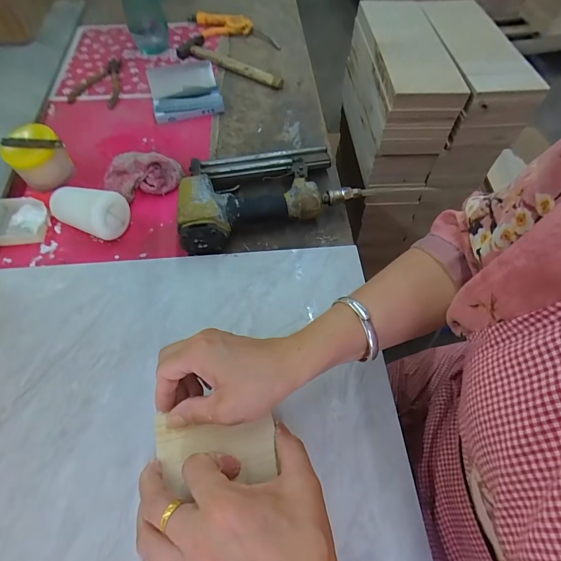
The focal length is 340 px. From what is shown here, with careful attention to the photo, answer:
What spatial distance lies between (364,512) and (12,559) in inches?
12.38

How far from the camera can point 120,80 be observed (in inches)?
26.89

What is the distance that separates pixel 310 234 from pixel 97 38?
726mm

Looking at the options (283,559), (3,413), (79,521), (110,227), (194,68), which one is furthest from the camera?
(194,68)

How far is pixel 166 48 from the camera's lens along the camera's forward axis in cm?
74.5

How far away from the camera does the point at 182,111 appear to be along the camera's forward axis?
0.62 m

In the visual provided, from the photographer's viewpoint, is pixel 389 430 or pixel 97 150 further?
pixel 97 150

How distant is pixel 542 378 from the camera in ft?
0.60

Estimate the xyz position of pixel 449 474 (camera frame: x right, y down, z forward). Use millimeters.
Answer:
(168, 194, 344)

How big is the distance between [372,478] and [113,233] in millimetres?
435

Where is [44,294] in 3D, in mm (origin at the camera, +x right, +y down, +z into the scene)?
(-290, 18, 416)

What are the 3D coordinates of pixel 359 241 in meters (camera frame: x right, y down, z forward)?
(0.163, -0.081, 0.712)

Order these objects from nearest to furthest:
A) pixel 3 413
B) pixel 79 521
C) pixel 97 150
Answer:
pixel 79 521
pixel 3 413
pixel 97 150

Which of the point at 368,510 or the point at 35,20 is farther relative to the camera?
the point at 35,20

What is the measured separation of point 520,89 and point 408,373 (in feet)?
1.33

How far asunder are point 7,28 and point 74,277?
65.8cm

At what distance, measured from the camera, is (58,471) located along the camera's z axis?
1.087 ft

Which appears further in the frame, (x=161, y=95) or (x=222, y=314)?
(x=161, y=95)

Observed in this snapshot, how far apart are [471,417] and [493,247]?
0.12 m

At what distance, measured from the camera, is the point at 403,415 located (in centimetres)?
42.2

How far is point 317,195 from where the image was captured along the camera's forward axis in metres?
0.46

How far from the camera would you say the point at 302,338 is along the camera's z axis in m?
0.28

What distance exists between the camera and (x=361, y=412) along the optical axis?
1.184 feet
